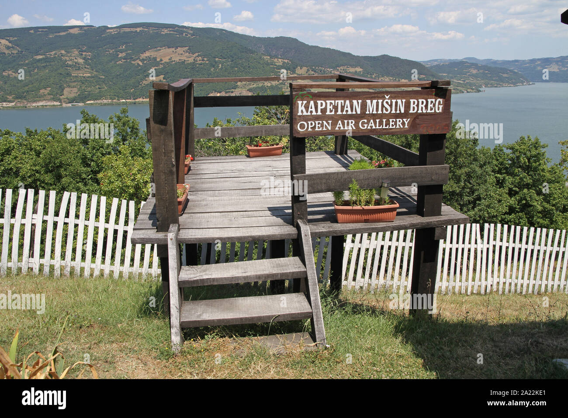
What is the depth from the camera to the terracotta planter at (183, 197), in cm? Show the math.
Edge pixels: (179, 183), (180, 215)
Physical size parallel to the image plane ≈ 37.6 cm
Size in pixels = √((180 − 179)² + (215 − 183)²) = 32 px
Focal length ≈ 430 px
Distance = focal length × physical size ÷ size in pixels = 430 × 37.6 ÷ 32 = 505.2 cm
